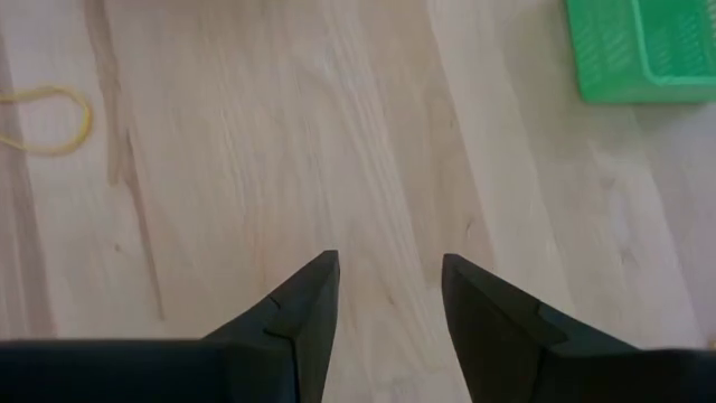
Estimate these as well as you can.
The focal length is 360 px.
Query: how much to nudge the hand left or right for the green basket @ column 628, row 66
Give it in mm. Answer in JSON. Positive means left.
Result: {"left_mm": -144}
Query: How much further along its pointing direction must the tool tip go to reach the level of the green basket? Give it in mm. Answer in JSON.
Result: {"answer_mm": 126}
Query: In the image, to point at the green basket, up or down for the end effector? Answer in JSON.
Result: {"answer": "up"}
